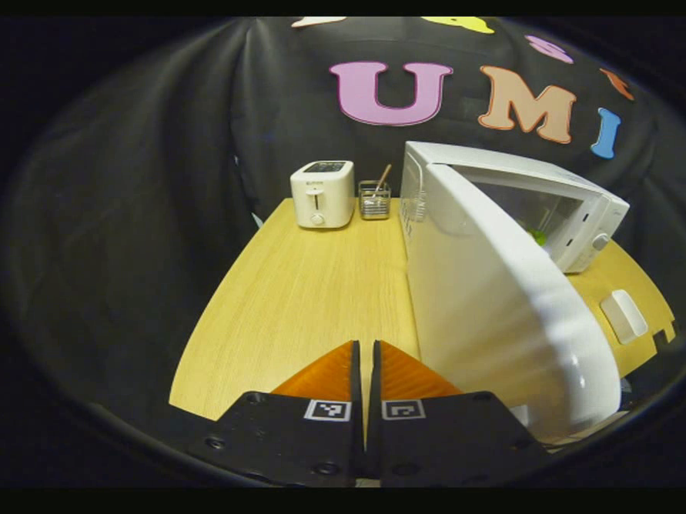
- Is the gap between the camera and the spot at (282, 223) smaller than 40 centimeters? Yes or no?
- No
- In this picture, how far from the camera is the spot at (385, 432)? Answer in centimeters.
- 5.6 centimeters
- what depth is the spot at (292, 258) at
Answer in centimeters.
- 47.0 centimeters
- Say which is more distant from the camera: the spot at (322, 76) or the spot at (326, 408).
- The spot at (322, 76)
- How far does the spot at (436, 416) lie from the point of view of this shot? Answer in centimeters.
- 6.1 centimeters
